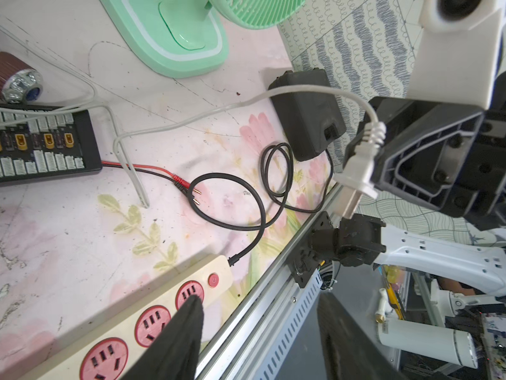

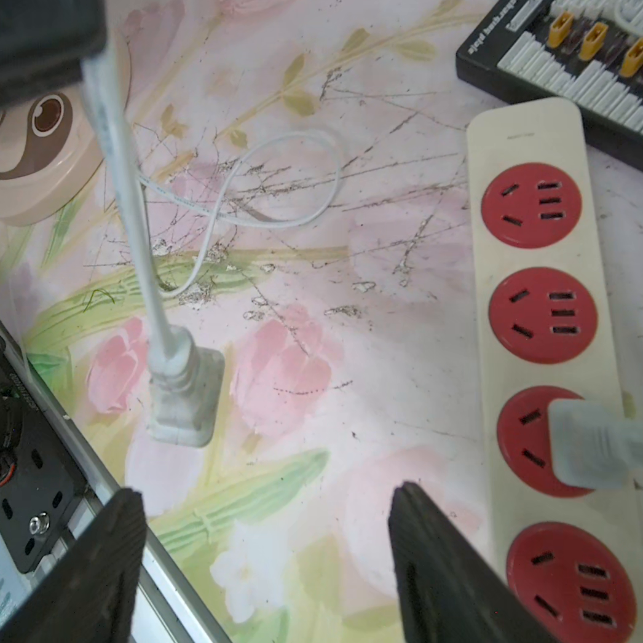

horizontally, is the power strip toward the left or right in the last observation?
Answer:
right
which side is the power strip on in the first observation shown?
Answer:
left
